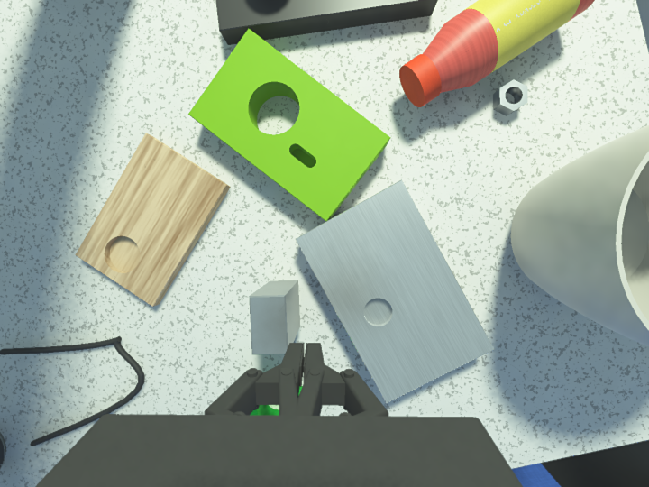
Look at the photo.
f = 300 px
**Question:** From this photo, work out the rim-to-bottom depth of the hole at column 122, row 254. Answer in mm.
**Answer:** 6 millimeters

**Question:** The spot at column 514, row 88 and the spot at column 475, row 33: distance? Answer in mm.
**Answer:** 60 millimeters

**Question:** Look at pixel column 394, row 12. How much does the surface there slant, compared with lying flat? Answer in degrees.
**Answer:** 90°

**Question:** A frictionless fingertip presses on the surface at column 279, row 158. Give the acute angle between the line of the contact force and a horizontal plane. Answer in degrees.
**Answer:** 90°

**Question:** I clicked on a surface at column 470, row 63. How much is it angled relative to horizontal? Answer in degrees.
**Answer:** 44°

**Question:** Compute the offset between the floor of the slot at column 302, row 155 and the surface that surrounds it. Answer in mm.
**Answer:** 13 millimeters

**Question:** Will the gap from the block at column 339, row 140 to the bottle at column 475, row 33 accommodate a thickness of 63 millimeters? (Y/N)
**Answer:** N

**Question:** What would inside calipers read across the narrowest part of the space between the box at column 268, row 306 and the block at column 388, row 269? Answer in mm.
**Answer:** 17 millimeters

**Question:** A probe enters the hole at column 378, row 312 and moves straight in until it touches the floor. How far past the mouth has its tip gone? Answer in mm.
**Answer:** 4 millimeters

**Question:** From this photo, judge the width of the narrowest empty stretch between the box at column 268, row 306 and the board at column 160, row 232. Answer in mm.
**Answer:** 67 millimeters

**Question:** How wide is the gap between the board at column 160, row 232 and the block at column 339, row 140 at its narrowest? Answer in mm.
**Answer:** 25 millimeters

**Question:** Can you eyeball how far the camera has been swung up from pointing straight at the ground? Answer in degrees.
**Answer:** 4°

